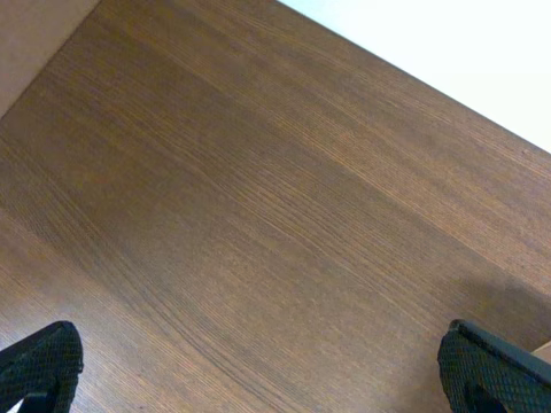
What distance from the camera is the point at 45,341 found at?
0.259 ft

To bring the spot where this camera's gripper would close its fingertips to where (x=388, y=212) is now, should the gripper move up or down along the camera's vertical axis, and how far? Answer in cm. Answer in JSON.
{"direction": "up", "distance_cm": 2.7}

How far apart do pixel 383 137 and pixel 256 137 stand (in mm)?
155

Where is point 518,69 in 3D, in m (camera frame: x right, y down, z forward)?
(0.245, -0.138, 0.377)

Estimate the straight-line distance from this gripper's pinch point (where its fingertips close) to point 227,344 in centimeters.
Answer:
34.2

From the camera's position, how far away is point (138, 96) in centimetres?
47.9

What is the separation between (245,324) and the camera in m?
0.416

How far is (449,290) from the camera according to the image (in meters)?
0.414

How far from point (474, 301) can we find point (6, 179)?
1.904ft

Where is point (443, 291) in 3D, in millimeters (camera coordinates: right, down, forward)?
(186, 95, 414)

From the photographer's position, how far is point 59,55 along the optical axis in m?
0.497

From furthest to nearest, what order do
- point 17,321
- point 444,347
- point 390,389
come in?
1. point 17,321
2. point 390,389
3. point 444,347

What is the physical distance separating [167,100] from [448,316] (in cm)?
42.2

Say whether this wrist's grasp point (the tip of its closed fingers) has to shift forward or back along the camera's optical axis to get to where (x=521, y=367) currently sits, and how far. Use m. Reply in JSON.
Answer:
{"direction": "back", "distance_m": 0.027}

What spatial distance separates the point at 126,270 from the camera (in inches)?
17.06

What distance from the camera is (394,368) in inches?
15.74

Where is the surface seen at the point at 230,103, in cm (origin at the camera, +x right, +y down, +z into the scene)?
(-5.8, -13.0, 47.2)

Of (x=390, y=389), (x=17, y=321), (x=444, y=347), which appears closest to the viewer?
(x=444, y=347)

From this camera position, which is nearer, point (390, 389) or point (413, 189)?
point (390, 389)

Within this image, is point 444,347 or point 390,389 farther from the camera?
point 390,389

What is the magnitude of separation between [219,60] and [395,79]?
226 millimetres

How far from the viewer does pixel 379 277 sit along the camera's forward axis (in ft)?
1.379

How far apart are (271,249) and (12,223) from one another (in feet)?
1.062

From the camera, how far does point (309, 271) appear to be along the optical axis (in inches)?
16.72

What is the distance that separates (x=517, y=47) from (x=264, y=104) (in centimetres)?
27.0

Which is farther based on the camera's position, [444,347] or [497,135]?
[497,135]

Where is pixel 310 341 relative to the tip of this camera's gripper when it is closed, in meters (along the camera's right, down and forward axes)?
(0.041, 0.114, 0.314)
